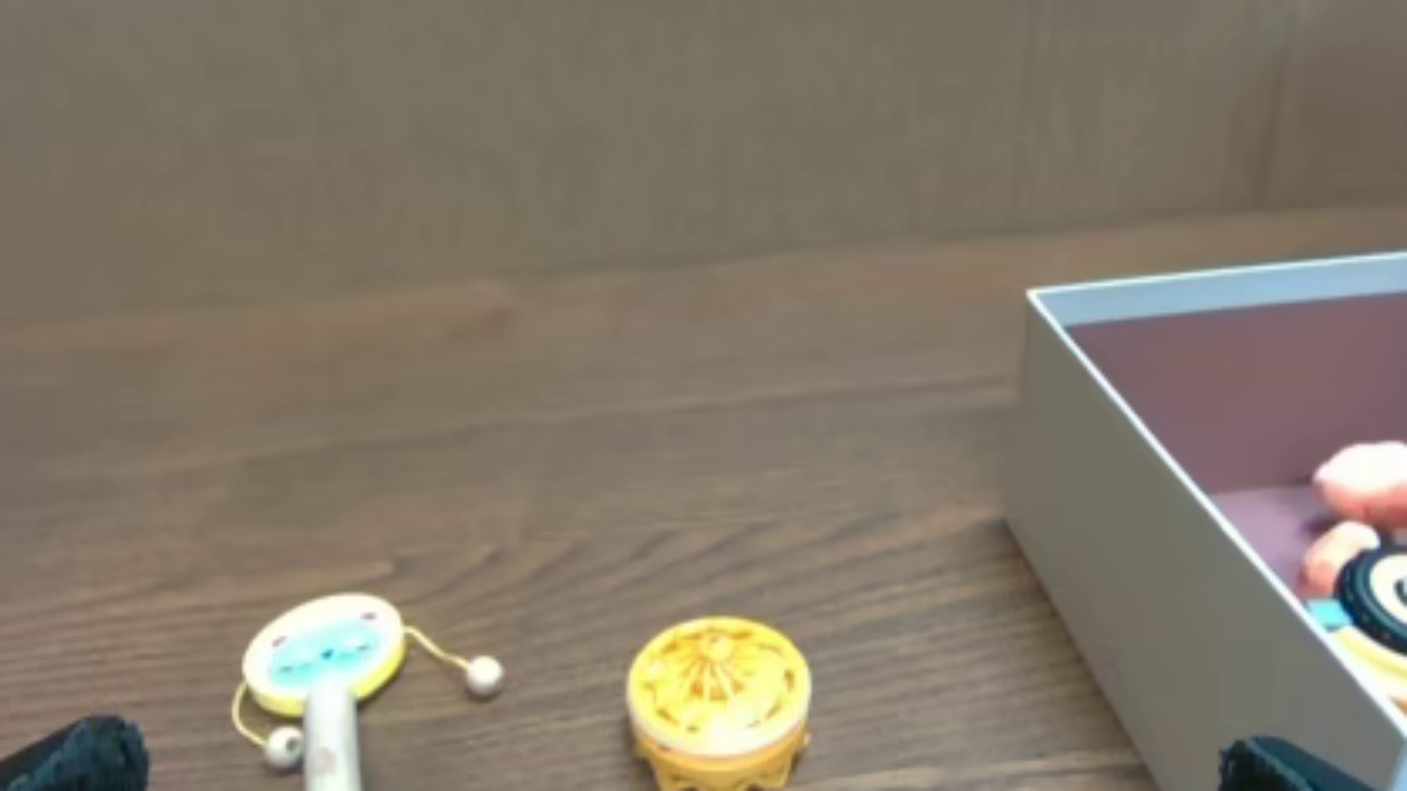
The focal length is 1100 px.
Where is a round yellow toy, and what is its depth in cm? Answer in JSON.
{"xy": [718, 688], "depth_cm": 30.5}
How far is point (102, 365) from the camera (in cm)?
55.6
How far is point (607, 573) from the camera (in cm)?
38.6
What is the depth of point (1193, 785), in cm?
27.0
